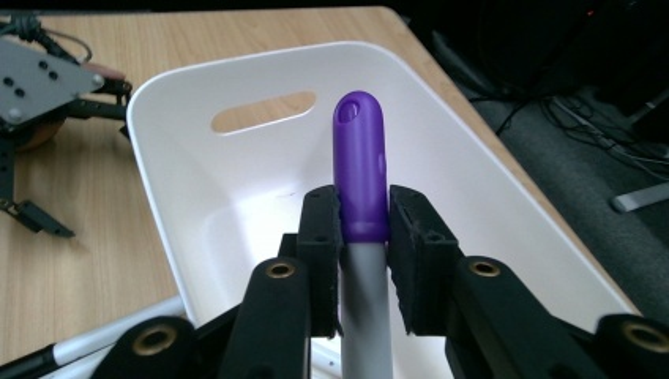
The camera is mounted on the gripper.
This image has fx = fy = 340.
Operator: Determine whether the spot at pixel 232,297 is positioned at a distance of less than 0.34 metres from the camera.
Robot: yep
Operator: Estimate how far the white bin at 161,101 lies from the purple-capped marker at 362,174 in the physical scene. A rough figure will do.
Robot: roughly 0.15 metres
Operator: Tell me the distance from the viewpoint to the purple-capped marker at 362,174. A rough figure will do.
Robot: roughly 0.11 metres
